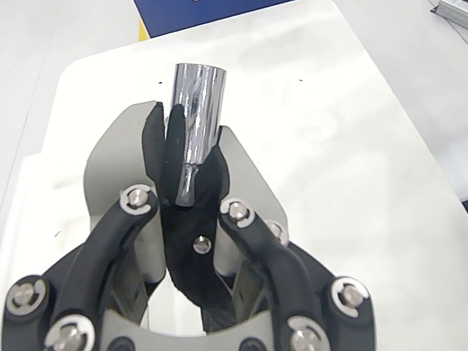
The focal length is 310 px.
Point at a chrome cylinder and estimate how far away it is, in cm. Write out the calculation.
Position in the image: (199, 85)
Opposite edges: (184, 205), (201, 65)
Apparent size = √((201 − 184)² + (205 − 65)²) = 141 px
Real size ≈ 5.1 cm
Depth = focal length × real size ÷ apparent size = 310 × 5.1 ÷ 141 = 11.2 cm
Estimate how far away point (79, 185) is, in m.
0.47
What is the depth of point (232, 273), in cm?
8.8
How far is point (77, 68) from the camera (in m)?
0.70
